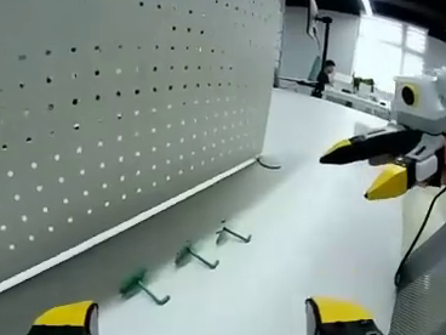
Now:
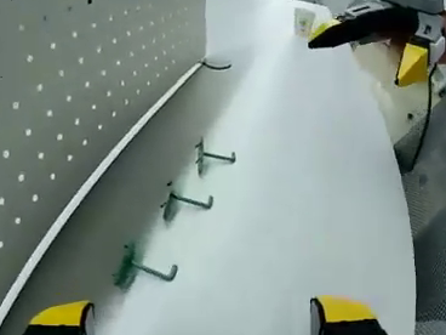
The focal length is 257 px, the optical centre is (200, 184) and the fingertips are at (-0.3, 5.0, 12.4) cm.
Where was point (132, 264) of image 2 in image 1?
[138, 283]
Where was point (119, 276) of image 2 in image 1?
[126, 287]
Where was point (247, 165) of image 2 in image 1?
[259, 247]
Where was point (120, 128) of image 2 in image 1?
[157, 196]
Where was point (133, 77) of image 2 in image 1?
[189, 155]
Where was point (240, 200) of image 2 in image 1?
[244, 270]
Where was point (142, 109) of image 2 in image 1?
[185, 186]
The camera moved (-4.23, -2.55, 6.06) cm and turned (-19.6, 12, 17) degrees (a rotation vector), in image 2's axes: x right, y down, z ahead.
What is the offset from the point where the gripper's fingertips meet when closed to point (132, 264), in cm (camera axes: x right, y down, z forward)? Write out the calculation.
Match in image 1: (138, 283)
Lens distortion: too large to triangulate
Depth by eye ≈ 20.0 cm
Right of the camera ≈ -5.6 cm
Down from the camera ≈ 6.6 cm
Offset = (right, down, depth) − fingertips = (-5.6, 6.6, 20.0) − (-0.3, 5.0, 12.4) = (-5.3, 1.6, 7.6) cm
Between the fingers? no
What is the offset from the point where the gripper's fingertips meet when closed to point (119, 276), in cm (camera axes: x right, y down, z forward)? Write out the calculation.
Match in image 1: (126, 287)
Lens distortion: too large to triangulate
Depth by eye ≈ 18.9 cm
Right of the camera ≈ -6.5 cm
Down from the camera ≈ 7.3 cm
Offset = (right, down, depth) − fingertips = (-6.5, 7.3, 18.9) − (-0.3, 5.0, 12.4) = (-6.2, 2.3, 6.5) cm
Between the fingers? no
